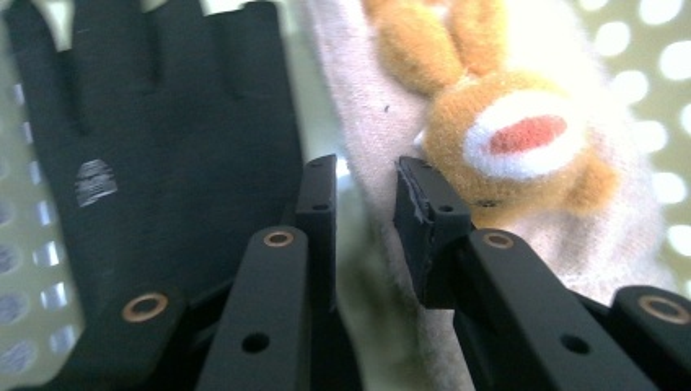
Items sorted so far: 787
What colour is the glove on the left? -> Black
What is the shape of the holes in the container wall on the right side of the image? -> The holes are rounded.
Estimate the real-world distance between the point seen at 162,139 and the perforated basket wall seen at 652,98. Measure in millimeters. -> 142mm
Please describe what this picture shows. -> A dark gripper is positioned above a pale perforated container holding a black glove and a light fabric item decorated with a plush animal.
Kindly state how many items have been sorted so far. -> A total of 787 items have been sorted so far.
